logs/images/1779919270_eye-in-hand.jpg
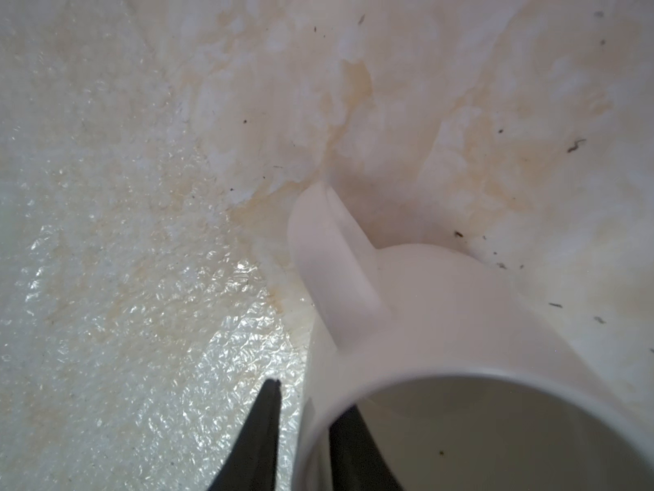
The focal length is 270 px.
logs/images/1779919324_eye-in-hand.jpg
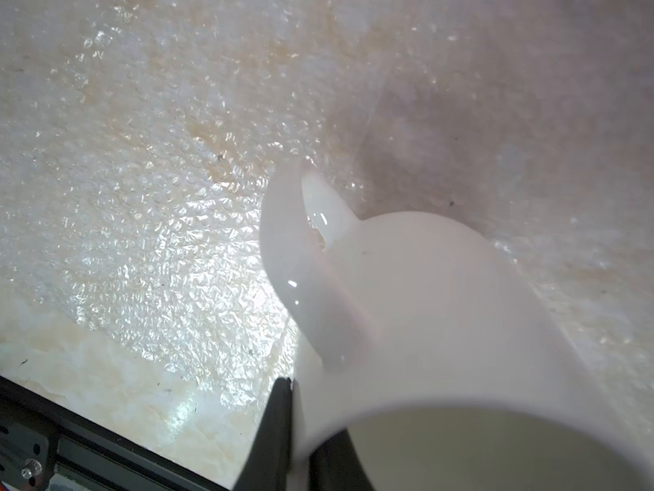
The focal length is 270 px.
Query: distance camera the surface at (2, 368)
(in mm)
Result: 206 mm.
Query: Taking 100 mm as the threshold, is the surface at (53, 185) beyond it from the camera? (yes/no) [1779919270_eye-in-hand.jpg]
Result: Yes.
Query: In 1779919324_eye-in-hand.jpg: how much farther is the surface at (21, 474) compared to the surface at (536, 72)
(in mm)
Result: 60 mm.
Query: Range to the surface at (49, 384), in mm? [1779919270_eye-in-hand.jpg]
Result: 195 mm.
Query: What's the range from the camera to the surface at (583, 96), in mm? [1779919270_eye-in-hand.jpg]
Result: 121 mm.
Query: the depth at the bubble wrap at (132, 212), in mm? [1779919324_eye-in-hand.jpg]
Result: 172 mm.
